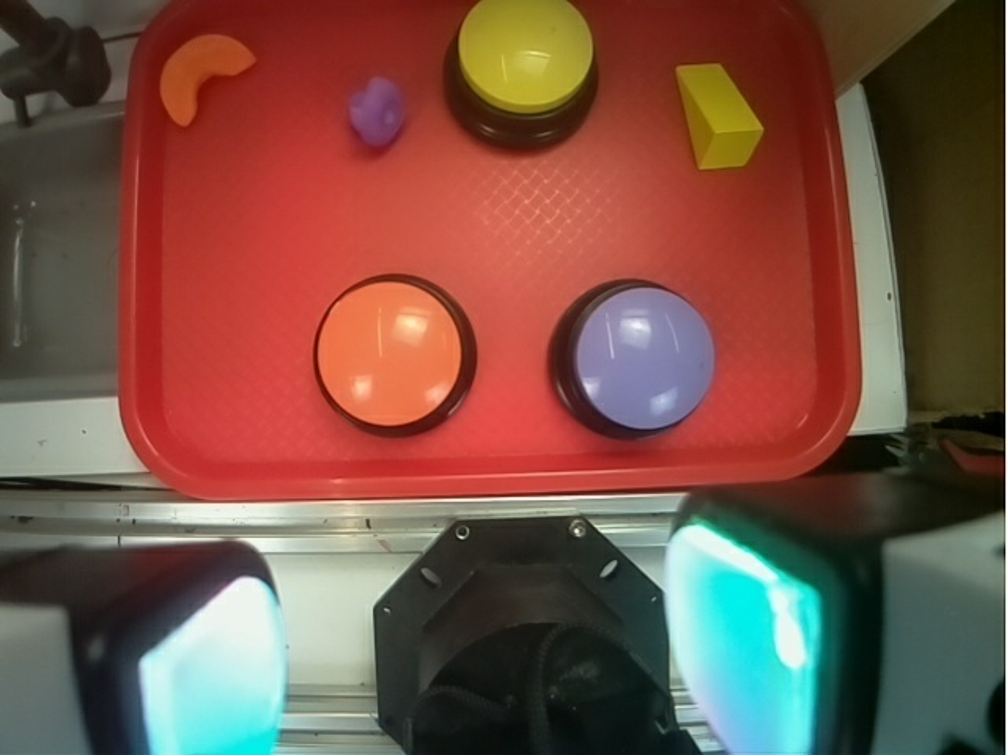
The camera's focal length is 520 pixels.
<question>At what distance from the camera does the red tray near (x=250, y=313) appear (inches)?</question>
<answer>11.1 in from the camera.</answer>
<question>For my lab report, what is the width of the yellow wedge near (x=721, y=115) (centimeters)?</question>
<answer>3.4 cm or so.</answer>
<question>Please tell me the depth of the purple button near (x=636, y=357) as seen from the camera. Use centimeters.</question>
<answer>Around 25.2 cm.</answer>
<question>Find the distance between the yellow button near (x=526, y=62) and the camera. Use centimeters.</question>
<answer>Around 25.3 cm.</answer>
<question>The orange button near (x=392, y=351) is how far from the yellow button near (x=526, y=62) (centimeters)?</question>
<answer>It's about 15.9 cm.</answer>
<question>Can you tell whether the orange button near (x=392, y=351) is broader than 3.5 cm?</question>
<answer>Yes.</answer>
